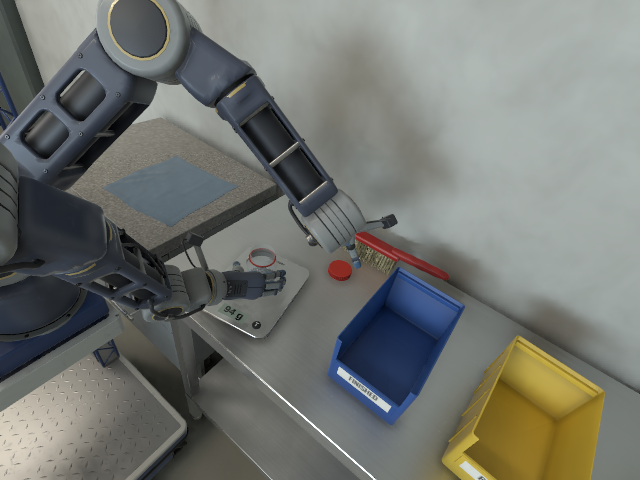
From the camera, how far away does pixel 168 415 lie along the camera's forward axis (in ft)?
3.675

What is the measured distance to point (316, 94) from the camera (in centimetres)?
87.8

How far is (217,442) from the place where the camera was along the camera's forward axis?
1244mm

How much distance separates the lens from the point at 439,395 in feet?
2.150

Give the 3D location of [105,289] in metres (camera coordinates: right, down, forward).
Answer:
(-0.260, 0.060, 0.419)

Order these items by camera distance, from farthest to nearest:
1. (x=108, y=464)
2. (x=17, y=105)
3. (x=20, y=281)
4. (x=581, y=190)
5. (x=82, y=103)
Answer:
(x=17, y=105) > (x=108, y=464) > (x=581, y=190) > (x=20, y=281) > (x=82, y=103)

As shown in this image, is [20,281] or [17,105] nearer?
[20,281]

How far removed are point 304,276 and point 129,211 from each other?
0.498 m

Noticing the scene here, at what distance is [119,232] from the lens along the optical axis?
41.0 centimetres

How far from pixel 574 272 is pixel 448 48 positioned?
1.691ft

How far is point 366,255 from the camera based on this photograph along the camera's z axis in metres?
0.891

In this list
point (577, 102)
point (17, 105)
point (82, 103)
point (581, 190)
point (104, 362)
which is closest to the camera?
point (82, 103)

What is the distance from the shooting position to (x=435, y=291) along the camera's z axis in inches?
27.29

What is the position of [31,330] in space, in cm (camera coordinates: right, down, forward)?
(-45.4, 14.2, 54.2)

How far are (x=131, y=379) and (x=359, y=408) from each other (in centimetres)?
93.6

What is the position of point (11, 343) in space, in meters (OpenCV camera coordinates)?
(-0.471, 0.158, 0.526)

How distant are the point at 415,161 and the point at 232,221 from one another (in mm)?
541

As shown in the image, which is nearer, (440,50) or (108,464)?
(440,50)

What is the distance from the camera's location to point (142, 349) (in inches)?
57.33

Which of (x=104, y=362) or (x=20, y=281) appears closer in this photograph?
(x=20, y=281)

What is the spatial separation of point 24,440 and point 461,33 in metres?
1.531

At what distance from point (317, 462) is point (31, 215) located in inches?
42.51

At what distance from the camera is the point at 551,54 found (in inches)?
22.50
